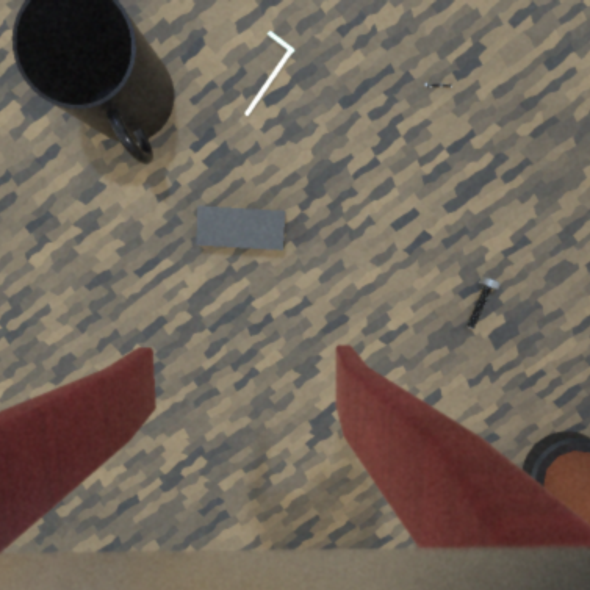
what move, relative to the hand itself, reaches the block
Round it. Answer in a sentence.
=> The move that takes the tool tip to the block, in its own frame, is 3 cm left, 6 cm up and 28 cm forward.
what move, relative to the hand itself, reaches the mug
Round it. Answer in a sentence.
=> The move that takes the tool tip to the mug, in its own frame, is 17 cm left, 21 cm up and 30 cm forward.
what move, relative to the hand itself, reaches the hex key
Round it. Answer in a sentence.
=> The move that takes the tool tip to the hex key, in its own frame, is 0 cm right, 20 cm up and 30 cm forward.
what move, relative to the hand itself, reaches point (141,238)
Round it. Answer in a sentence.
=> The move that takes the tool tip to point (141,238), in its own frame, is 13 cm left, 5 cm up and 30 cm forward.
